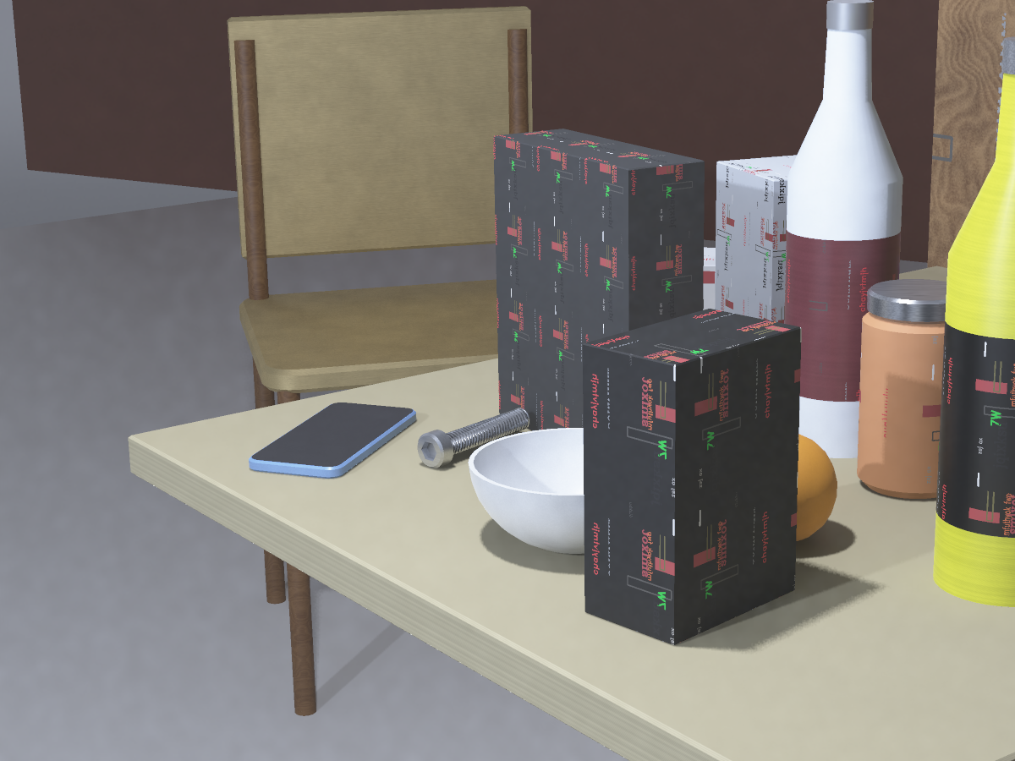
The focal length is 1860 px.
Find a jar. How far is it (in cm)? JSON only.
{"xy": [902, 387], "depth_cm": 115.4}
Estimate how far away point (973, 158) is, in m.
1.76
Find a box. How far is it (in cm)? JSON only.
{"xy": [586, 257], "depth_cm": 122.6}
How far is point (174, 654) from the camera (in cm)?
257.3
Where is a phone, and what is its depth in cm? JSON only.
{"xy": [332, 440], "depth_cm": 129.0}
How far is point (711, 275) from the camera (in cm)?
153.3
